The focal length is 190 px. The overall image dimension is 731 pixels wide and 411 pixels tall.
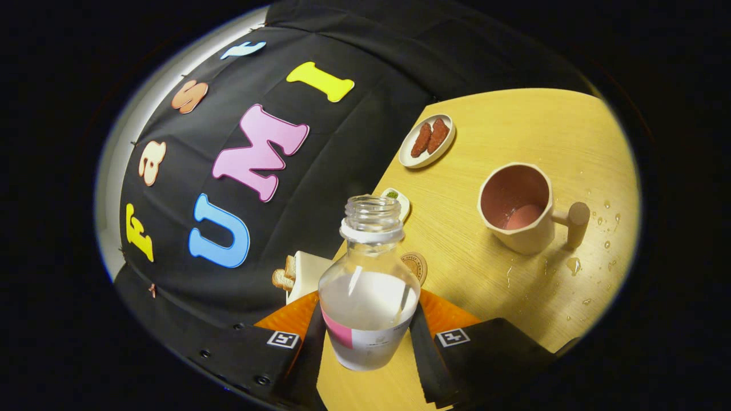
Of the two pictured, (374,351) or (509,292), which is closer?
(374,351)

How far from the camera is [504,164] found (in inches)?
10.57

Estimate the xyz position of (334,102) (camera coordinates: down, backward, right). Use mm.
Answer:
(-510, -618, -142)

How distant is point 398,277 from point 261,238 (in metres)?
0.703

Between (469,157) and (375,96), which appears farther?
(375,96)

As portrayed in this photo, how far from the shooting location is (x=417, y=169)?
526mm

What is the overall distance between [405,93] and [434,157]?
54.8 cm

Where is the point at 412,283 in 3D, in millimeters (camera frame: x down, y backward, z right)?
(45, -95, 24)

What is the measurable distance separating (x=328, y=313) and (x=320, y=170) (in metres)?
0.646

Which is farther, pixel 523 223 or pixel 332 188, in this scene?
pixel 332 188

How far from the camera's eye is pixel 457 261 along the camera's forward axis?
271mm

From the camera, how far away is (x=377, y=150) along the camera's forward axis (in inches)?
28.46

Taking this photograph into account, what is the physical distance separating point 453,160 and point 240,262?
86.4cm

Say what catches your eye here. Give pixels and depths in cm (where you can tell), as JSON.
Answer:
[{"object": "small dish", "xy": [400, 199]}, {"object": "coaster", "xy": [415, 266]}, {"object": "plate", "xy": [426, 141], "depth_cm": 50.5}, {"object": "cup", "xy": [517, 208], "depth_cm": 20.9}, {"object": "bottle", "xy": [368, 297], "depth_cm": 8.5}, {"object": "tabletop", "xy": [514, 131], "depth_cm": 26.4}]

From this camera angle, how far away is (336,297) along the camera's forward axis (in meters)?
0.088

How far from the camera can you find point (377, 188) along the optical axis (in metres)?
0.696

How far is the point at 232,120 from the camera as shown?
1.619 feet

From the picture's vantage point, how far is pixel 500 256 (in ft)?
0.684
